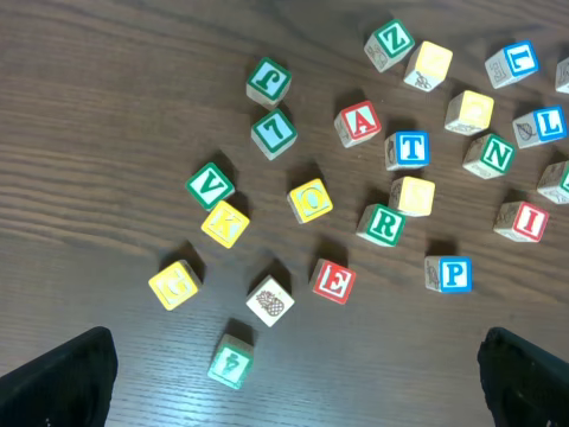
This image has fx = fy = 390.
Q: lateral offset of the green cube near [209, 185] from the end effector's fingertips.
1: 7.1 cm left
2: 7.1 cm right
1: 7.1 cm left
I need to line up with the plain yellowish cube near [174, 285]. How far sideways?
1: 9.7 cm left
2: 9.7 cm right
1: 9.7 cm left
How far does the camera sit from the plain yellowish cube near [174, 285]?
1: 13.0 cm
2: 20.2 cm
3: 8.4 cm
4: 31.4 cm
4: 31.4 cm
In the approach direction, what's the distance between the fingertips and the green cube near [209, 185]?
1: 132.6 cm
2: 73.8 cm
3: 41.1 cm
4: 22.9 cm
4: 22.9 cm
